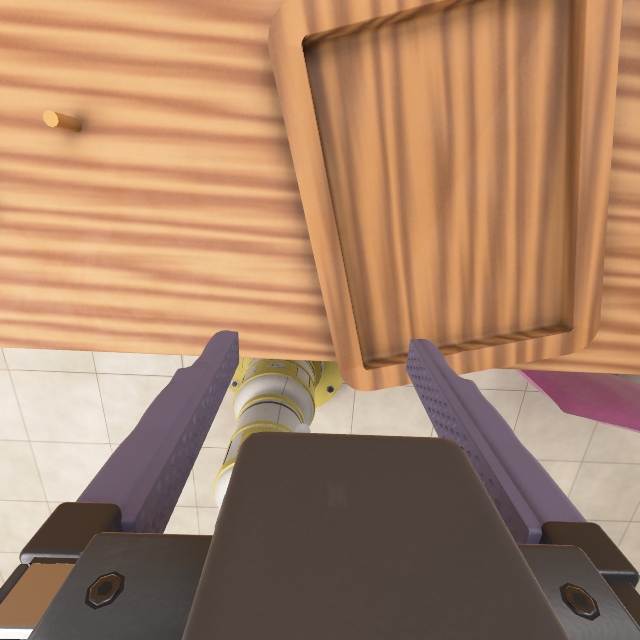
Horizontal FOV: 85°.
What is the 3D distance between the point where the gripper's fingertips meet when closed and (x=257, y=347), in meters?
0.227

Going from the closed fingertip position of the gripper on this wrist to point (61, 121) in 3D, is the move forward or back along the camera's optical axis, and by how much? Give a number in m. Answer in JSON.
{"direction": "forward", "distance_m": 0.115}

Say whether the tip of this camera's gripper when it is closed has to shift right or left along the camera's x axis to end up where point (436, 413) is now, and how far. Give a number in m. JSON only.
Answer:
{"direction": "right", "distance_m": 0.040}

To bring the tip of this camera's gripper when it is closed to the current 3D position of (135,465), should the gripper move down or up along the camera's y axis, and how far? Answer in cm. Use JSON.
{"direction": "down", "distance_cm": 2.0}

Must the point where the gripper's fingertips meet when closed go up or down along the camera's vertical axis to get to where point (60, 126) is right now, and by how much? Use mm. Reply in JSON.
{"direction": "up", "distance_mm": 173}

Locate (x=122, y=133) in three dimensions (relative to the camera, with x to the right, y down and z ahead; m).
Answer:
(-0.175, -0.166, 0.310)

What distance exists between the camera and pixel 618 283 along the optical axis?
14.14 inches

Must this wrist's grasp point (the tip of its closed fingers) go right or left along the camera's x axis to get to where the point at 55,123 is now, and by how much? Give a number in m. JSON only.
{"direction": "left", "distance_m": 0.214}

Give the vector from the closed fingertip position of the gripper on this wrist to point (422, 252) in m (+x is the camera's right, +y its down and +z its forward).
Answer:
(0.099, -0.081, 0.176)

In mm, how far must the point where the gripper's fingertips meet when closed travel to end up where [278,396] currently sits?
667

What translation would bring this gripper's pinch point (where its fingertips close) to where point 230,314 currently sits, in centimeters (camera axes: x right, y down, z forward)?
(-9.7, -2.1, 20.2)

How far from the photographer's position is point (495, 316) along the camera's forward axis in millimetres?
367

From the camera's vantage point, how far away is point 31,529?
146.0cm

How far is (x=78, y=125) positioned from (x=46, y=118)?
0.027 m

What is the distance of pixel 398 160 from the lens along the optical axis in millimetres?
315

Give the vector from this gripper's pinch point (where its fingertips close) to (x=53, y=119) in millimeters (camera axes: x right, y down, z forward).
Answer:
(-215, -175, 112)

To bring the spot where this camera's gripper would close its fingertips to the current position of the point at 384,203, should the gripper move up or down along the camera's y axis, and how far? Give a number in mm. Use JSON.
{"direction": "up", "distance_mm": 124}

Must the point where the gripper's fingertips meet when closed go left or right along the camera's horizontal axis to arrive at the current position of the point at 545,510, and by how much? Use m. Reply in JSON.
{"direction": "right", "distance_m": 0.047}
